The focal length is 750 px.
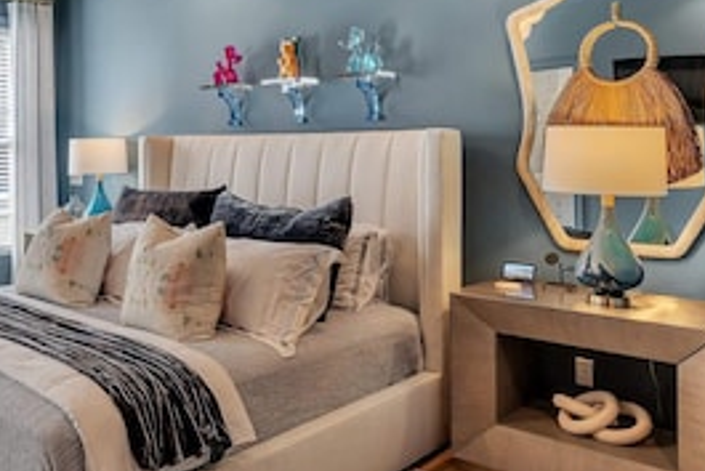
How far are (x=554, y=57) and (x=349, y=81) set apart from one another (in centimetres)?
108

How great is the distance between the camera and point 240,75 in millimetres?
4484

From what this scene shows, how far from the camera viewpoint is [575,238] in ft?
11.5

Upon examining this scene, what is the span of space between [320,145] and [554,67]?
3.85 feet

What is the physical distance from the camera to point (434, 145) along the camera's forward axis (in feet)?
11.5

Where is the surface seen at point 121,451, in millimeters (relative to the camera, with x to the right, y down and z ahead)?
(-649, 595, 2085)

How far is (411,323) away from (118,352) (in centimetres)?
148

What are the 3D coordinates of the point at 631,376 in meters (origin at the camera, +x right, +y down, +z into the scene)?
(1.08, 0.55, 3.48)

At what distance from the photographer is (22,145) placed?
5309mm

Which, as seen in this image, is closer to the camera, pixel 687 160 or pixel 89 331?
pixel 89 331

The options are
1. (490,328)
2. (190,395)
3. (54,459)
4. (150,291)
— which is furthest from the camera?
(490,328)

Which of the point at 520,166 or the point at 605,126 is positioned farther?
the point at 520,166

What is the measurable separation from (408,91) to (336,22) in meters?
0.58

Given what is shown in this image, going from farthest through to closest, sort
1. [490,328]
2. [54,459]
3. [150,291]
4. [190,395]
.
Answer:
[490,328] > [150,291] > [190,395] > [54,459]

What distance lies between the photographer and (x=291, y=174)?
404 centimetres

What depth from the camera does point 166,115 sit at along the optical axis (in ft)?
16.2

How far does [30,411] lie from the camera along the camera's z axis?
205 cm

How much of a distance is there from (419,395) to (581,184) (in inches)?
43.8

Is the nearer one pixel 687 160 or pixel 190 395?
pixel 190 395

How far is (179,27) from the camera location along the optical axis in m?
4.76

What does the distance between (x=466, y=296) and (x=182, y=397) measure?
1.43 m

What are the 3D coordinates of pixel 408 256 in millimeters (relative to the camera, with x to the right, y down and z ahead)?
(226, 85, 3674)

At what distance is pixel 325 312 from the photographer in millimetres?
3268
